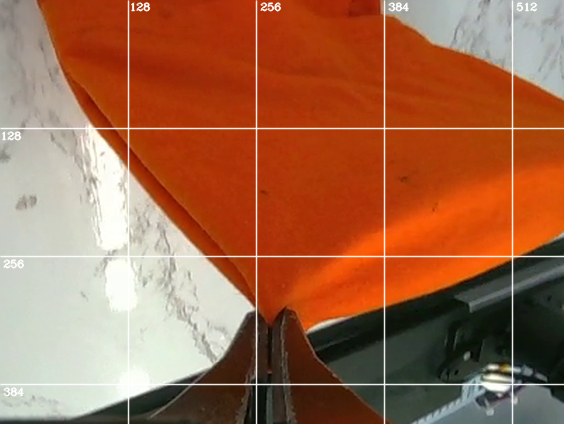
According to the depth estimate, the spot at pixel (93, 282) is 30.4 centimeters from the camera.
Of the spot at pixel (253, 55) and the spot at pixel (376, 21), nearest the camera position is the spot at pixel (253, 55).
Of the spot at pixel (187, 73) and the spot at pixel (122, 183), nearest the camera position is the spot at pixel (187, 73).
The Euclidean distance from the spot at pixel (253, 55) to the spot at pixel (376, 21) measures 10.5 centimeters.
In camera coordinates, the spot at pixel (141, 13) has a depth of 25.3 centimeters.
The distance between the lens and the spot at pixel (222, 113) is 21.7 centimeters.
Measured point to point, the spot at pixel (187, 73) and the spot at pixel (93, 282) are 13.7 centimeters apart.
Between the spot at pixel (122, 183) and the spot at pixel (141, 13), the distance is 8.9 centimeters.
